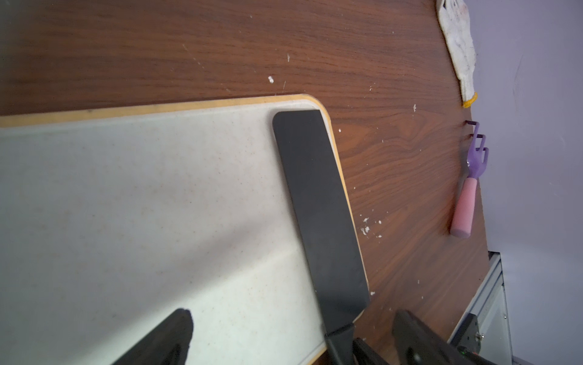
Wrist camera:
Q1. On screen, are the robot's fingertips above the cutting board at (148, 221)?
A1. No.

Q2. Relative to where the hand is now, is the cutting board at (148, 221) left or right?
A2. Looks like left.

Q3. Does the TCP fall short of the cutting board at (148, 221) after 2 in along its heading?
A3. No.

